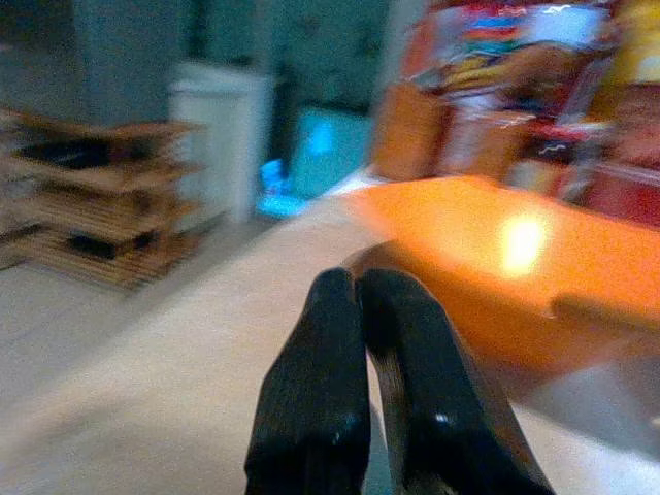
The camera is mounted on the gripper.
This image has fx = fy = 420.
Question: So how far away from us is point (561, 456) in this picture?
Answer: Its depth is about 156 millimeters.

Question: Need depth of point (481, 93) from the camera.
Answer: Around 483 millimeters.

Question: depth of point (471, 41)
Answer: Roughly 479 millimeters.

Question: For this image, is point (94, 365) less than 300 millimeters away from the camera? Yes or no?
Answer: Yes.

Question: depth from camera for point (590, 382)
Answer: That's 202 millimeters.

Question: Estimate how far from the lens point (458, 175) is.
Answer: It's roughly 517 millimeters from the lens.

